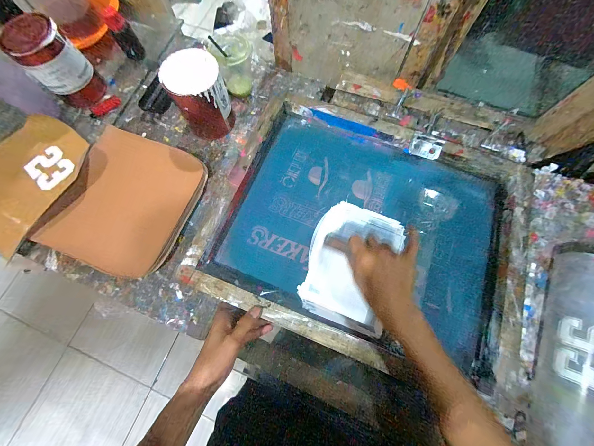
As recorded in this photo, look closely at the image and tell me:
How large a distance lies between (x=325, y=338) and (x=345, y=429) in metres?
0.151

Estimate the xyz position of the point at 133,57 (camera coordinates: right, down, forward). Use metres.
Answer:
(-0.406, -0.413, 0.622)

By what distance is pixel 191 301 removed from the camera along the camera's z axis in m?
0.475

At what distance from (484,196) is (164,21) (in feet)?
3.297

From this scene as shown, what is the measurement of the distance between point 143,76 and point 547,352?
3.296ft

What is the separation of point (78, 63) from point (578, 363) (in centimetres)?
106.6

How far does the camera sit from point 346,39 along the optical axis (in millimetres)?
576

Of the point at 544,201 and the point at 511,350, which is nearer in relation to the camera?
the point at 511,350

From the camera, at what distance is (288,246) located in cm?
48.7

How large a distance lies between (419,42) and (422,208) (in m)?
0.350

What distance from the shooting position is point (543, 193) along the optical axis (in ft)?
1.733

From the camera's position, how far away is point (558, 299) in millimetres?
424

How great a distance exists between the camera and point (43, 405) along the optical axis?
3.039ft

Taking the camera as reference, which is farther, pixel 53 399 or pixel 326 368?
pixel 53 399

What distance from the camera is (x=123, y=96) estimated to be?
617mm

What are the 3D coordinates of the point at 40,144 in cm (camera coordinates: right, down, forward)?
(-57.0, -17.5, 55.5)

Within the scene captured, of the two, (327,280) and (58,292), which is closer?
(327,280)

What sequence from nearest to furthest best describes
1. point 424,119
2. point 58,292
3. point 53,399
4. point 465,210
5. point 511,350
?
point 511,350
point 465,210
point 424,119
point 53,399
point 58,292

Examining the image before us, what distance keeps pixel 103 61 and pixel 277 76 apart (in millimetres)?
443

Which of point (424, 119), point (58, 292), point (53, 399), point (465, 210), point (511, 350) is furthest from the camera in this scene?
point (58, 292)

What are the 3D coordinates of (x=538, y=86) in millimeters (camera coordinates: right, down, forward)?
(588, -332, 607)

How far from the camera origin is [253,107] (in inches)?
23.81

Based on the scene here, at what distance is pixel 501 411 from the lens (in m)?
0.360
